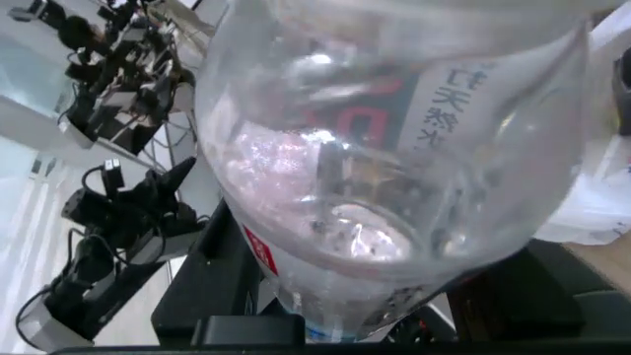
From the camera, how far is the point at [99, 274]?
0.578 m, roughly.
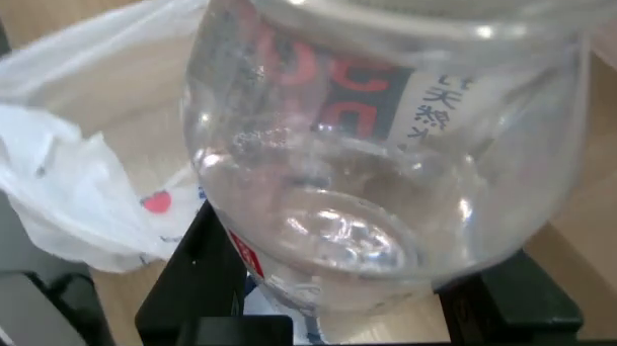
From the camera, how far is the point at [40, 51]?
0.289 m, roughly.
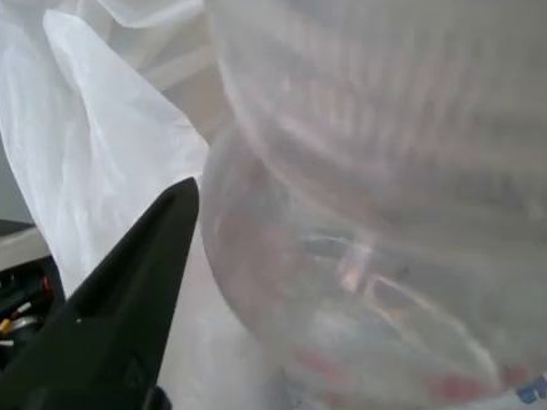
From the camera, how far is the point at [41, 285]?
0.739 m, roughly.
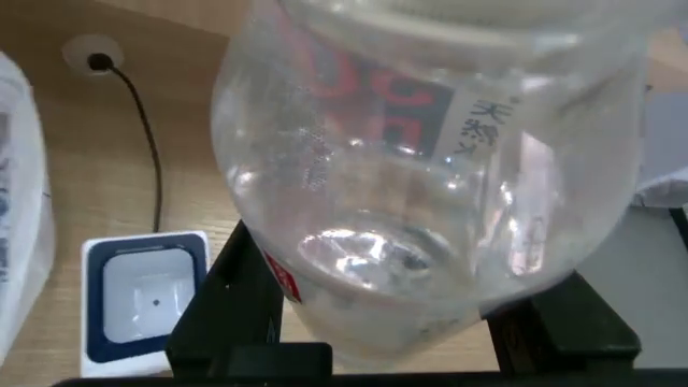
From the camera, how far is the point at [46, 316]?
0.304 m, roughly.
